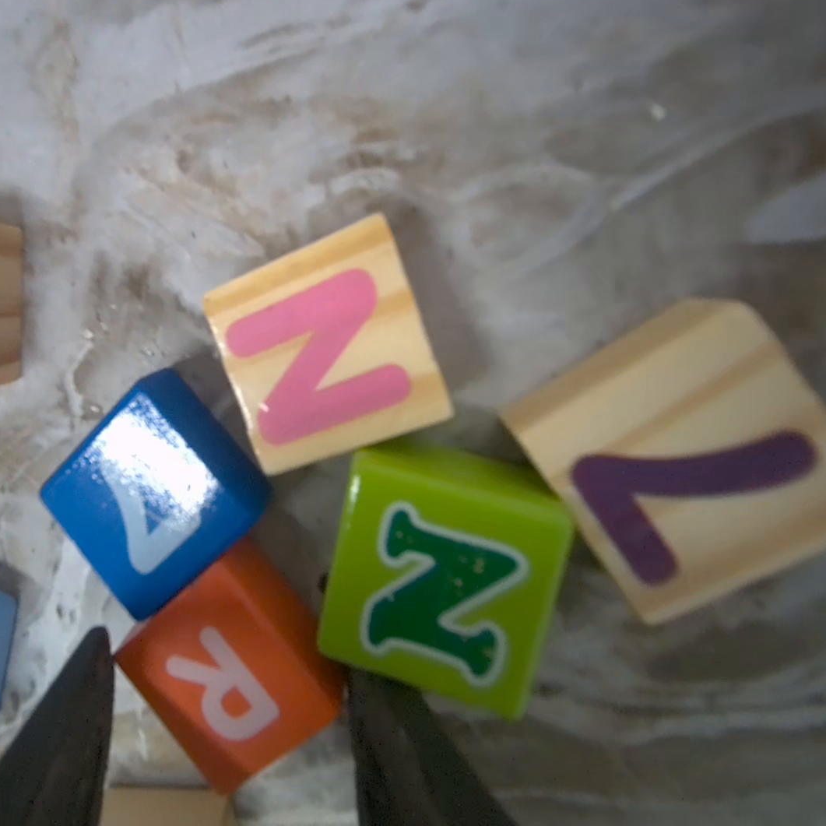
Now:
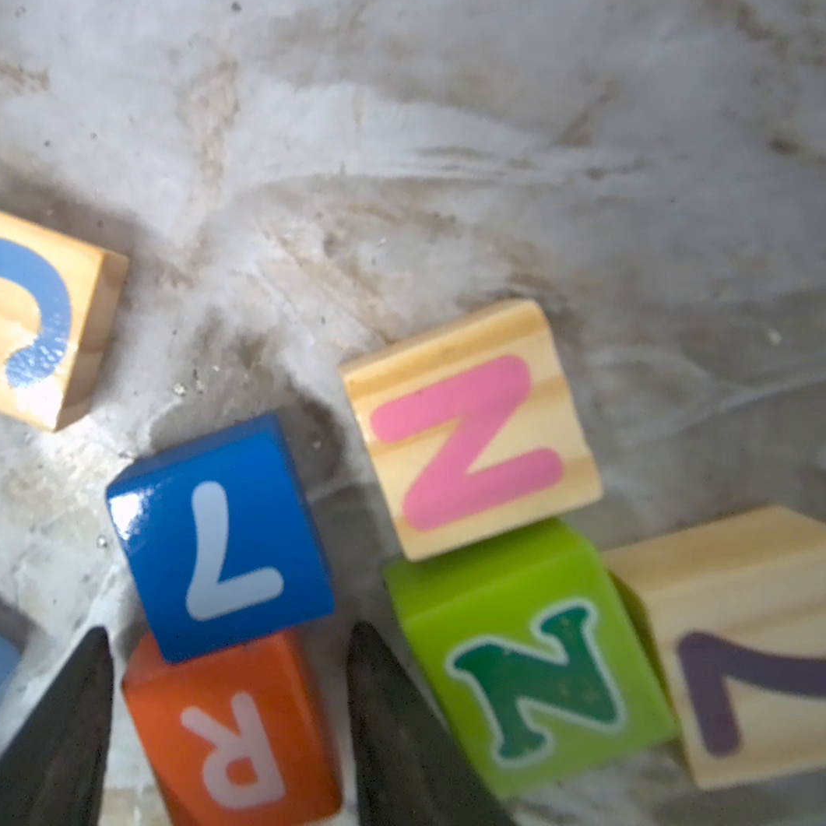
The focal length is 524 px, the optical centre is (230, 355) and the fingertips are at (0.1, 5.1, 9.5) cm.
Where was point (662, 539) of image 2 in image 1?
[575, 367]
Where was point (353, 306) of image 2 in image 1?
[216, 213]
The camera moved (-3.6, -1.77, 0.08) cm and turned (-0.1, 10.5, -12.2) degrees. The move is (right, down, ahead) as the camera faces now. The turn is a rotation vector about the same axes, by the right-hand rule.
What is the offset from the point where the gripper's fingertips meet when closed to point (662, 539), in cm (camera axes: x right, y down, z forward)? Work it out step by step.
Match in image 1: (575, 367)
Lens distortion: small
Without the rotation = (575, 367) rotated by (0.1, -10.5, 12.2) degrees = (443, 421)
Parallax in x = 443 − 662 = -219 px
Pixels from centre = 443 − 230 = 213 px
Depth = (focal length × move right − pixels from centre × move ahead) / parallax = (524 × (-3.6) − 213 × 0.08) / (-219) = (-1886.4 − 17.04) / (-219) = -1903.44 / (-219) = 8.7 cm
Right of the camera ≈ 7.2 cm
Down from the camera ≈ 2.9 cm
Offset = (right, down, depth) − fingertips = (7.2, 2.9, 8.7) − (0.1, 5.1, 9.5) = (7.1, -2.2, -0.8) cm
Would closing now pinch that exact spot? no
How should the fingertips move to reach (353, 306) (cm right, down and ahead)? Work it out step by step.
Match in image 1: (216, 213)
Lens distortion: small
Without the rotation = (216, 213) rotated by (0.1, -10.5, 12.2) degrees = (150, 200)
Parallax in x = 150 − 353 = -203 px
Pixels from centre = 150 − 230 = -80 px
Depth = (focal length × move right − pixels from centre × move ahead) / parallax = (524 × (-3.6) − (-80) × 0.08) / (-203) = (-1886.4 − (-6.4)) / (-203) = -1880 / (-203) = 9.3 cm
Right of the camera = (x − centre x) × depth / focal length = (353 − 230) × 9.3 / 524 = 2.2 cm
Down from the camera = (y − centre y) × depth / focal length = (306 − 355) × 9.3 / 524 = -0.9 cm
Offset = (right, down, depth) − fingertips = (2.2, -0.9, 9.3) − (0.1, 5.1, 9.5) = (2.1, -6.0, -0.2) cm
Would closing now pinch that exact spot? no
